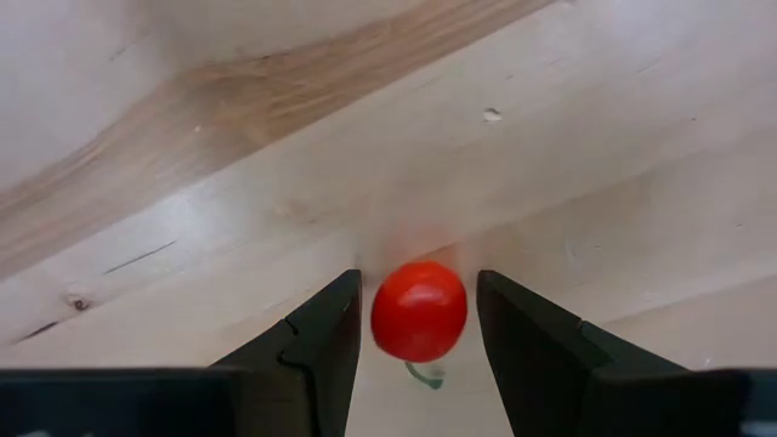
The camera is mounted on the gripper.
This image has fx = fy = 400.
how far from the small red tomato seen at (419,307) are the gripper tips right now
0.6 in
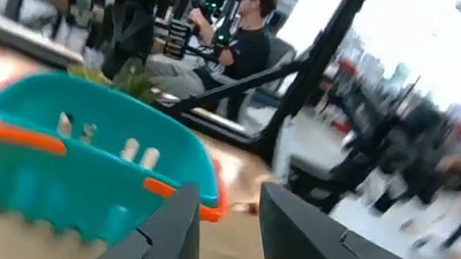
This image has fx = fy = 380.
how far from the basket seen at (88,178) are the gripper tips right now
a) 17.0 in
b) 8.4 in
b)
